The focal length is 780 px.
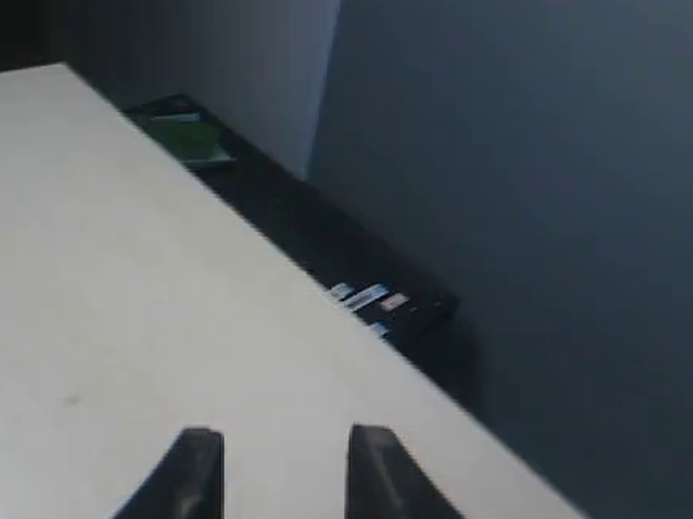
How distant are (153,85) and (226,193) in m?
0.475

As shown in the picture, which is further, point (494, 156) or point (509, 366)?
point (509, 366)

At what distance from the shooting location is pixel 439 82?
842 millimetres

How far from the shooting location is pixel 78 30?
5.177ft

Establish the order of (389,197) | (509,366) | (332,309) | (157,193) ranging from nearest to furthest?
(332,309)
(157,193)
(509,366)
(389,197)

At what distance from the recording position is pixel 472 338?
3.002 feet

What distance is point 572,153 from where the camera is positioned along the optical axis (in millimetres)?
742

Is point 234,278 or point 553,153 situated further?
point 553,153

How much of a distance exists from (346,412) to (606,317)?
378mm

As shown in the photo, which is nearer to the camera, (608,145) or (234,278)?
(234,278)

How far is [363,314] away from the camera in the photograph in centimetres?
86.3

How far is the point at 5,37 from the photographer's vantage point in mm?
1606

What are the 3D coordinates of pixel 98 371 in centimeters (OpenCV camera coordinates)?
(-15.0, 6.8, 46.3)

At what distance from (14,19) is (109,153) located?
1144mm

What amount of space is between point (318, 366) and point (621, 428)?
1.352ft

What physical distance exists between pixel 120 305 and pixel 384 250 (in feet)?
1.612

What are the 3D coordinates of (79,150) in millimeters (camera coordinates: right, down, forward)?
(-228, -93, 655)

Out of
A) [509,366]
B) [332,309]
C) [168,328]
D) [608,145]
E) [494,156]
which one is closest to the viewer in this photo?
[168,328]

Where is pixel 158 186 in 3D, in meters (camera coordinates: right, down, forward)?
(-0.155, -0.060, 0.634)

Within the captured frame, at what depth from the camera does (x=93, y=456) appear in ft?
1.362

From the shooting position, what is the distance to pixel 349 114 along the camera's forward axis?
3.195 ft

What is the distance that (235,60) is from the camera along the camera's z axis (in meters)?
1.145

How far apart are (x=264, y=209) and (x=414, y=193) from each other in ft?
0.652
